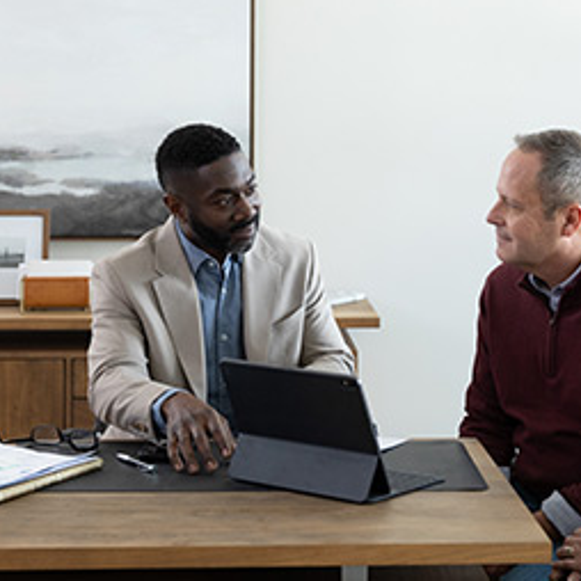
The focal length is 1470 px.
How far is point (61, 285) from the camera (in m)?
4.312
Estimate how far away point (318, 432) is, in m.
2.428
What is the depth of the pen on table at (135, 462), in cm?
258.6
